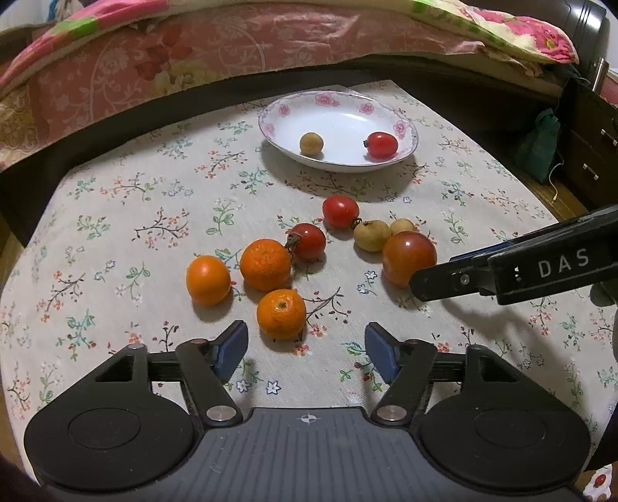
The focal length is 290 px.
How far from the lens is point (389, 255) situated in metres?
0.19

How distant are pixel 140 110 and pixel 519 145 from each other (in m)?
1.24

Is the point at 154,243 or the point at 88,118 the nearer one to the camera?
the point at 154,243

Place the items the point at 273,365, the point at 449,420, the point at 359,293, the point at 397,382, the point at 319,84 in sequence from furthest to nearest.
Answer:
the point at 319,84 > the point at 359,293 > the point at 273,365 > the point at 397,382 > the point at 449,420

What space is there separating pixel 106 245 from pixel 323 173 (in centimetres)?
22.6

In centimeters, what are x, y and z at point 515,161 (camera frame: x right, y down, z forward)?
(84.9, -40.3, 90.7)

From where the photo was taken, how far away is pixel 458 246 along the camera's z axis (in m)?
0.24

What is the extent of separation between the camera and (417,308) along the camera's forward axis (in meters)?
0.20

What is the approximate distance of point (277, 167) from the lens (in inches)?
11.43

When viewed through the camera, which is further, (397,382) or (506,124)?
(506,124)

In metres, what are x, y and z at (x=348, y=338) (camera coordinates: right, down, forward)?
(0.027, 0.052, 0.188)

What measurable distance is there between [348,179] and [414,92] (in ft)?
1.21

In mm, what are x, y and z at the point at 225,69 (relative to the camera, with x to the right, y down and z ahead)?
(-111, -257, 315)

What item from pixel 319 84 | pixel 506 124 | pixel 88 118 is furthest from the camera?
pixel 506 124

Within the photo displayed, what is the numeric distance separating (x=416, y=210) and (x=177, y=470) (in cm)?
27.5

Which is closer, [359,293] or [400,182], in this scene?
[359,293]

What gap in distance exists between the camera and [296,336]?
0.612 feet

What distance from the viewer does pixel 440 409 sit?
58 millimetres

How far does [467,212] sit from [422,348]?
0.758ft

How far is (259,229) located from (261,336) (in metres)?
0.09

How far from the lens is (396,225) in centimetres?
22.4

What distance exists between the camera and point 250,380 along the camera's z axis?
16.6 centimetres

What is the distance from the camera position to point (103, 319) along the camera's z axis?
0.18 meters
